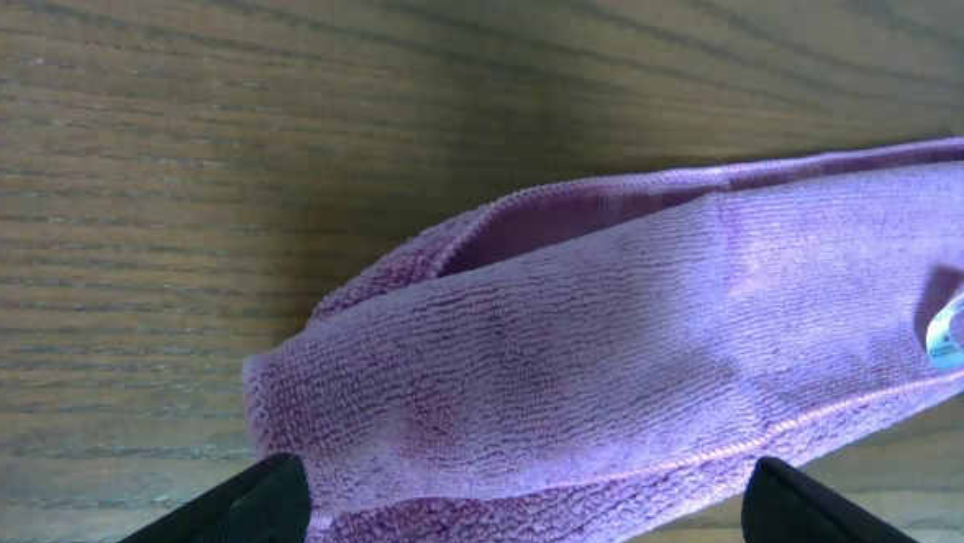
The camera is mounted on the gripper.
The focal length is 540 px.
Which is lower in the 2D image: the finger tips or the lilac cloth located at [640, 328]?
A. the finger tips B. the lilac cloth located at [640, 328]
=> A. the finger tips
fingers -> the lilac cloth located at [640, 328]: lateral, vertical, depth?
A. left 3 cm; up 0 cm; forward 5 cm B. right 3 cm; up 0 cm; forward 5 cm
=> B. right 3 cm; up 0 cm; forward 5 cm
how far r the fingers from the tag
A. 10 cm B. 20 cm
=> B. 20 cm
